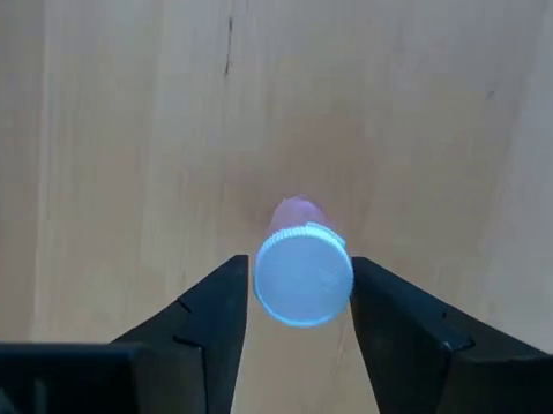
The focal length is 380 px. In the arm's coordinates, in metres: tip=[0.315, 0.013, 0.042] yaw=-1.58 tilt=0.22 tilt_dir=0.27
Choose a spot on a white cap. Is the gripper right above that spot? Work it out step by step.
White cap: pixel (303, 276)
Spot straight below the gripper: (301, 275)
Offset right in the image: about 0.000 m
Offset up in the image: about 0.005 m
Image right, in the arm's axes = (cos(yaw), sin(yaw)) = (cos(-1.58), sin(-1.58)) = (-0.009, -1.000)
Image up, in the arm's axes = (-sin(yaw), cos(yaw)) = (1.000, -0.009)
Move = offset right * image right + offset up * image up = 0.000 * (-0.009, -1.000) + 0.005 * (1.000, -0.009) = (0.005, 0.000) m
New position = tip + move = (0.315, 0.013) + (0.005, 0.000) = (0.320, 0.013) m
Distance to move = sqrt(0.005^2 + 0.000^2) = 0.005 m
Lined up (within 0.02 m)? 0.005 < 0.02, so yes
